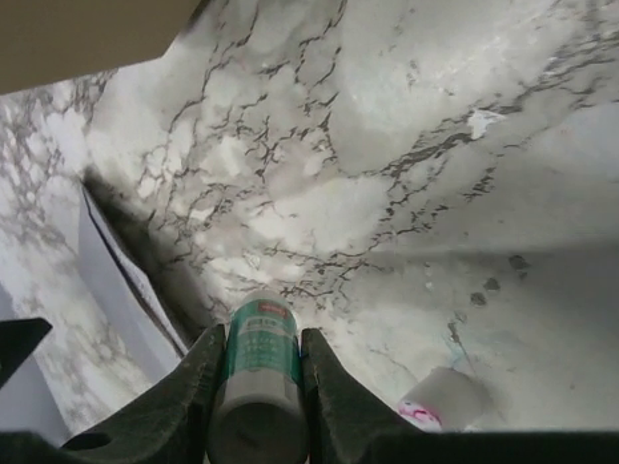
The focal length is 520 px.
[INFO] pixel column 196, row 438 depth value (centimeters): 8.8
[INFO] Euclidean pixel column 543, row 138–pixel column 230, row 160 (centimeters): 12.5
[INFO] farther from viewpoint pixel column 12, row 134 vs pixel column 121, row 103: pixel column 12, row 134
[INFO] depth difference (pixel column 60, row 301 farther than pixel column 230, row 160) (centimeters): 28.3
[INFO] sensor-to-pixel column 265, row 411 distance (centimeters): 9.6
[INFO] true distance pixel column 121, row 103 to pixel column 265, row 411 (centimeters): 21.4
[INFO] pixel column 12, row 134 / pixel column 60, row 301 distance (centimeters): 16.8
